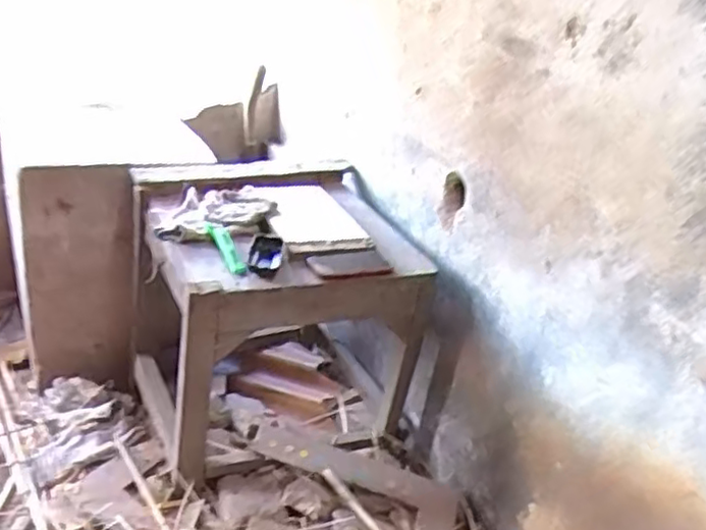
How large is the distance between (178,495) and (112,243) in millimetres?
476

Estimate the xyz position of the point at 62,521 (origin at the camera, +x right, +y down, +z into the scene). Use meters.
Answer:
(-0.458, 0.404, 1.084)

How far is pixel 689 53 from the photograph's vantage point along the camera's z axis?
793 mm

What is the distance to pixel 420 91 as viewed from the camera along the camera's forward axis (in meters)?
1.258

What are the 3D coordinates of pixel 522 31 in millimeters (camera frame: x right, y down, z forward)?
(251, -347, 1026)

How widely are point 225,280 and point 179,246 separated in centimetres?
15.2

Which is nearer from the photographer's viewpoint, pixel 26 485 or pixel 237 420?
pixel 26 485

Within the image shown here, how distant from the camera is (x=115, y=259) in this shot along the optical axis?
1282 mm

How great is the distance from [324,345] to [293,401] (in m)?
0.184

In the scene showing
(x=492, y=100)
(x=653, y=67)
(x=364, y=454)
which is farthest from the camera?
(x=364, y=454)

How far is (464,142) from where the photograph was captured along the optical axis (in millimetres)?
1158

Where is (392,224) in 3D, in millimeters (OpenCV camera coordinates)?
(76, -77, 1322)

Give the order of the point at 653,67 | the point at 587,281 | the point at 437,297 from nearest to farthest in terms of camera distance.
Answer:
the point at 653,67, the point at 587,281, the point at 437,297

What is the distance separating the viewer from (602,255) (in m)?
0.920

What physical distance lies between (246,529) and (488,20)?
0.898m

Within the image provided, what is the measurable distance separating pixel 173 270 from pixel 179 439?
316 millimetres

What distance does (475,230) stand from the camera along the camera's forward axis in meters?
1.141

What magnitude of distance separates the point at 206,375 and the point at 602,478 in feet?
2.090

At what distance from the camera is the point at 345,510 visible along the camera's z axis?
1.159 meters

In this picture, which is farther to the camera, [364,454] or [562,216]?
[364,454]

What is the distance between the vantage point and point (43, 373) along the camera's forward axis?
1416mm

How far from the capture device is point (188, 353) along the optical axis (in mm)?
1109

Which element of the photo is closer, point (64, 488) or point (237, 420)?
point (64, 488)
